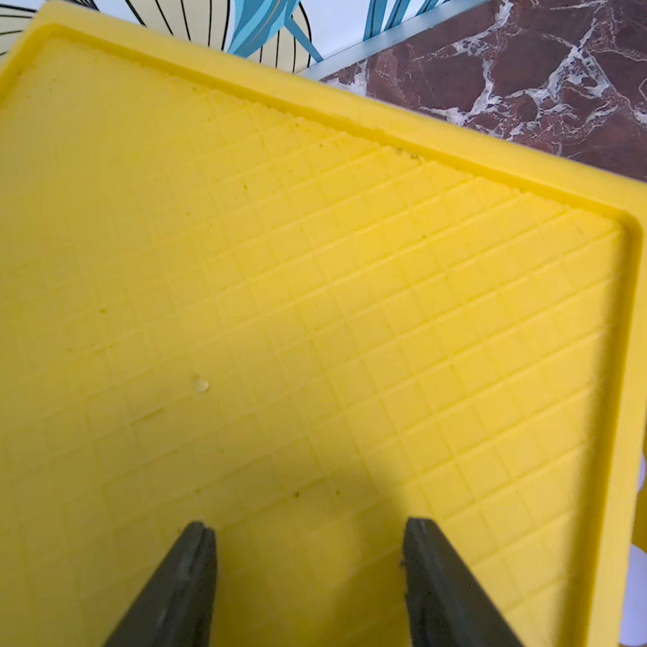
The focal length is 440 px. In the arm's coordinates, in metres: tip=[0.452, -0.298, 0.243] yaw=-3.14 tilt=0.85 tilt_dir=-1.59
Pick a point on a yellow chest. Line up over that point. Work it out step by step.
Yellow chest: at (225, 308)
Spot straight below the gripper: (308, 534)
Offset right in the picture: about -0.023 m
Offset up in the picture: about 0.051 m
Picture right, in the arm's axes = (cos(yaw), sin(yaw)) = (cos(-3.14), sin(-3.14)) = (-1.000, -0.002)
Picture up, in the arm's axes = (-sin(yaw), cos(yaw)) = (0.002, -1.000)
Move = offset right * picture right + offset up * picture up = -0.023 * (-1.000, -0.002) + 0.051 * (0.002, -1.000) = (0.023, -0.051) m
Goal = tip + move = (0.452, -0.298) + (0.023, -0.051) = (0.475, -0.349) m
Distance to move = sqrt(0.023^2 + (-0.051)^2) = 0.056 m
Lined up to begin with (within 0.02 m)? 0.056 >= 0.02, so no
